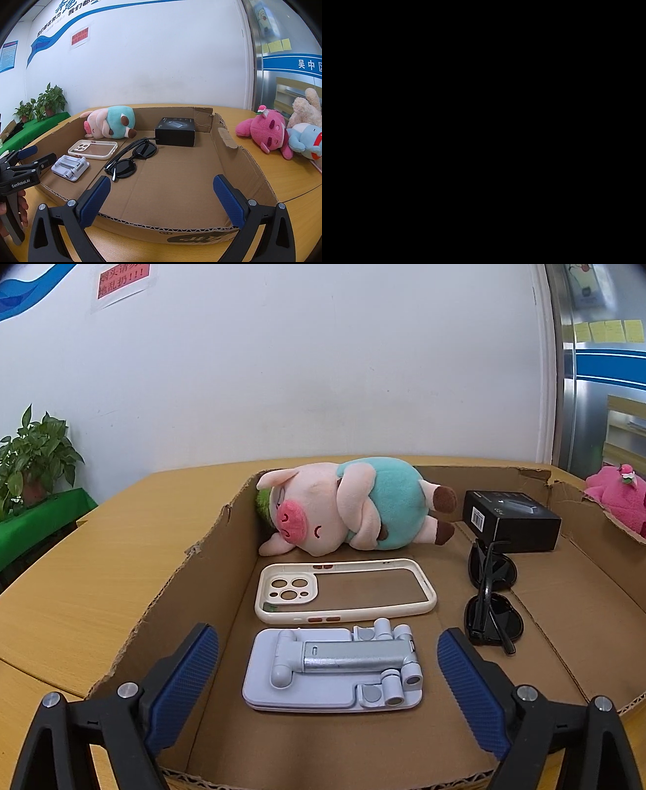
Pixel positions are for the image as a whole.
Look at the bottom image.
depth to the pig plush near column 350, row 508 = 10.9in
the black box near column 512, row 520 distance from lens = 11.1in
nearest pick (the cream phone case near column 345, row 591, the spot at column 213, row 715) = the spot at column 213, row 715
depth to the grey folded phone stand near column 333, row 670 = 6.3in
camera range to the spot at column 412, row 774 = 4.3in
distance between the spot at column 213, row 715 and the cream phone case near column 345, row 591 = 5.9in
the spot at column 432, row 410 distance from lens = 30.9in
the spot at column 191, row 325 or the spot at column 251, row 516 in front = the spot at column 251, row 516
